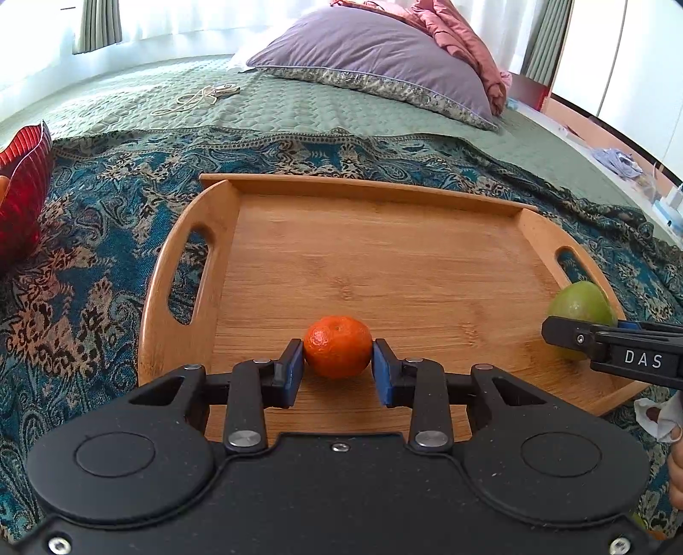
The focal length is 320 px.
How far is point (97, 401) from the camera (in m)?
0.129
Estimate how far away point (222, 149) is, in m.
0.358
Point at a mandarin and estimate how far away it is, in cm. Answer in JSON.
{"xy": [337, 347], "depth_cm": 14.0}
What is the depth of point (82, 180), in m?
0.289
